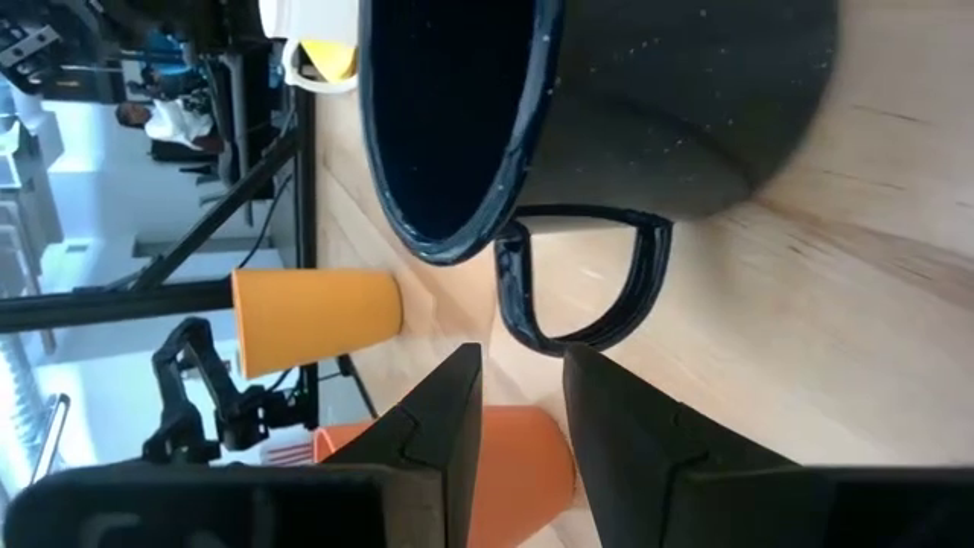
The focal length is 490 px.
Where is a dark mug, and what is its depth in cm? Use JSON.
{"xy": [566, 113], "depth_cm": 8.9}
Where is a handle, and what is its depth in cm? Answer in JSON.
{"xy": [627, 312], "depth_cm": 14.4}
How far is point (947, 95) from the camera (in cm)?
10.2
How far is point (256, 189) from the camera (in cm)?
65.2
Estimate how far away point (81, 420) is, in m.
3.971
